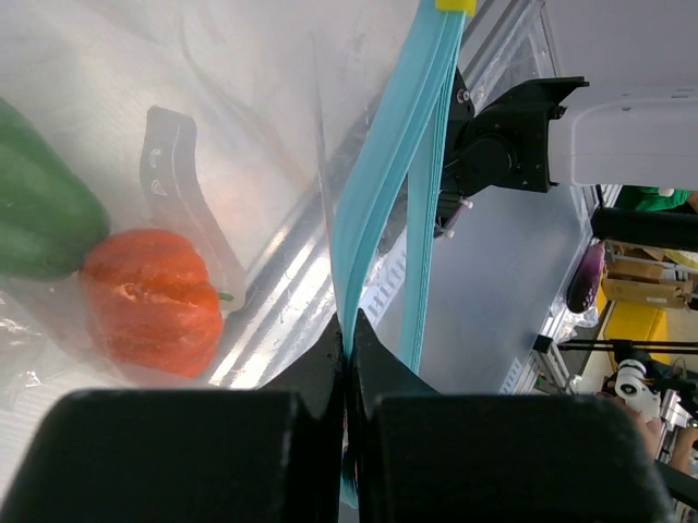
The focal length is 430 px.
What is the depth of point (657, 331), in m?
3.42
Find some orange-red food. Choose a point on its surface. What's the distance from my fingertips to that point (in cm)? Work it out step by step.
Where the fingertips would meet: pixel (344, 309), depth ~ 14.9 cm
Orange-red food: pixel (147, 300), depth ~ 25.3 cm
Ahead = object depth - fingertip depth = 25.3 - 14.9 = 10.4 cm
Right of the fingertips ~ -11.8 cm
Down from the fingertips ~ 0.7 cm
Distance = sqrt(ahead**2 + right**2 + down**2) = sqrt(10.4**2 + (-11.8)**2 + 0.7**2) = 15.7 cm
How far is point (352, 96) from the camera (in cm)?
36.3
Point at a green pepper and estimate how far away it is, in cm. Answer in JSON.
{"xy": [38, 213], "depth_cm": 22.5}
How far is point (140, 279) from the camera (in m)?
0.25
